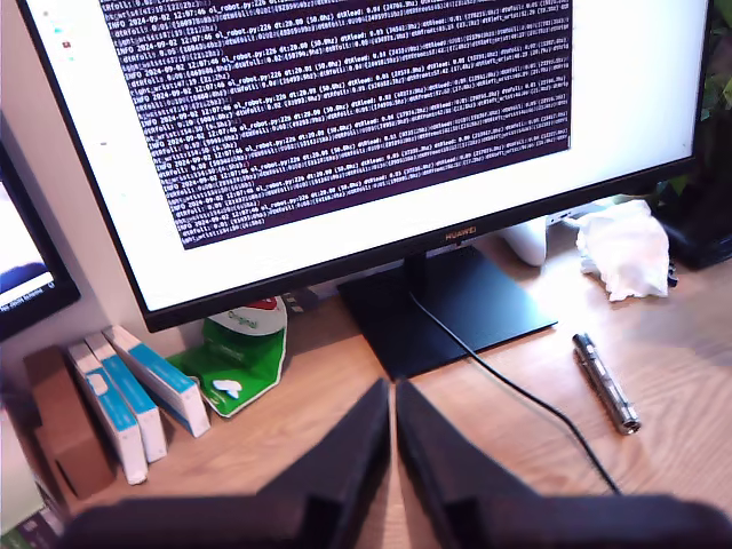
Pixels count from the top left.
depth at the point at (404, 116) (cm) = 42
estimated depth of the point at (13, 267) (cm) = 40
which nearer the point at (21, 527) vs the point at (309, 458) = point at (309, 458)
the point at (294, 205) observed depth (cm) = 41
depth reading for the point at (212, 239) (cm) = 40
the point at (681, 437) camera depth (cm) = 40
